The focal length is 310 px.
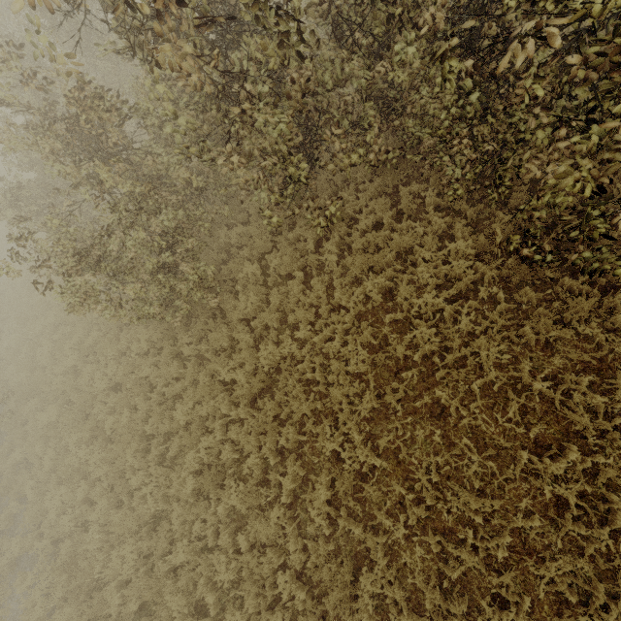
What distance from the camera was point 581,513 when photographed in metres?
4.40

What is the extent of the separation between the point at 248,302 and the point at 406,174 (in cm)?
512

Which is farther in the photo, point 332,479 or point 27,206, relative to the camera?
point 27,206

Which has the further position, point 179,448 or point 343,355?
point 179,448

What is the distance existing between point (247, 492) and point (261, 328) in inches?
151

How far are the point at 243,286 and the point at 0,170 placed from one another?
3115 cm

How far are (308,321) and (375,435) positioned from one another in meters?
2.98

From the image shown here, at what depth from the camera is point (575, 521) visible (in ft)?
15.2

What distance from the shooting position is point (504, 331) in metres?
5.86

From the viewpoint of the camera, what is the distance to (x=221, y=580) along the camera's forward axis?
6625 millimetres

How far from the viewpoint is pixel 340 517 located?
19.7 feet

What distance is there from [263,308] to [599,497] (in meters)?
7.13

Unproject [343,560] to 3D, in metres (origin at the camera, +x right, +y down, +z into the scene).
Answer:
(0.61, 4.68, 5.82)

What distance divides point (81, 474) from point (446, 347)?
1116 cm

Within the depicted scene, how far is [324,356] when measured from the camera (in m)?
7.35

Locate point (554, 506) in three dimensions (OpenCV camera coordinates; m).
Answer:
(3.76, 3.02, 4.79)

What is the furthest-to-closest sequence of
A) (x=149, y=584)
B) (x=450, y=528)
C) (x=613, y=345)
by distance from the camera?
(x=149, y=584) → (x=450, y=528) → (x=613, y=345)

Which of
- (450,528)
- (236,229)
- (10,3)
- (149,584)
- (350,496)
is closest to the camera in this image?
(450,528)

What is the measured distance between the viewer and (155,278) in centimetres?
766

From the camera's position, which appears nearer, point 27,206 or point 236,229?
point 236,229

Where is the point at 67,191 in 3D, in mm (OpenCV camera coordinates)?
(-5996, -2932, 7660)

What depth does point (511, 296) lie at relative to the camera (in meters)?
5.97

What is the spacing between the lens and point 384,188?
8.01 metres
